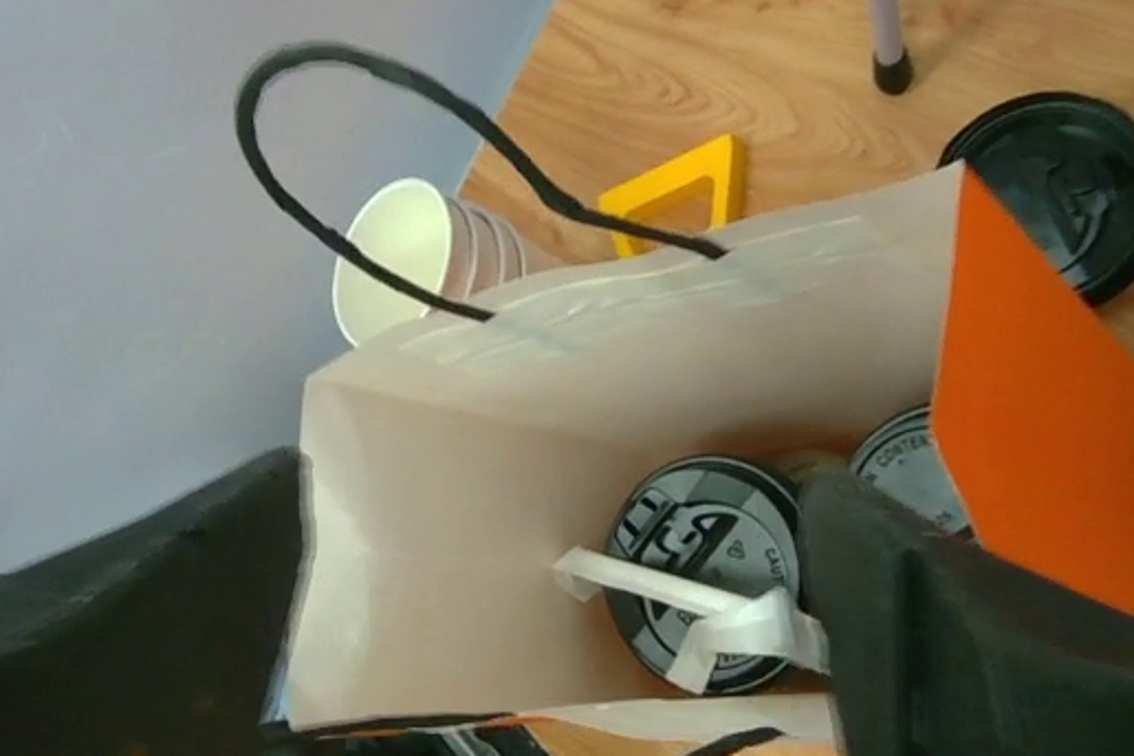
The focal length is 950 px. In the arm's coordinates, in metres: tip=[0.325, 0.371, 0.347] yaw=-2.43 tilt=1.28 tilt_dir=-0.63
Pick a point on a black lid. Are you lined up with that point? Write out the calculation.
Black lid: pixel (1058, 153)
Spot straight below the gripper: (1062, 595)
Gap right in the image ~ 0.035 m
Gap up in the image ~ 0.178 m
Image right, in the arm's axes = (cos(yaw), sin(yaw)) = (cos(-2.43), sin(-2.43)) = (-0.757, -0.653)
Image up, in the arm's axes = (-sin(yaw), cos(yaw)) = (0.653, -0.757)
Move = gap right * image right + gap up * image up = 0.035 * (-0.757, -0.653) + 0.178 * (0.653, -0.757) = (0.090, -0.158) m
New position = tip + move = (0.325, 0.371) + (0.090, -0.158) = (0.415, 0.213) m
Length of the move = sqrt(0.090**2 + (-0.158)**2) = 0.182 m
Lined up (within 0.02 m)? 0.182 >= 0.02, so no
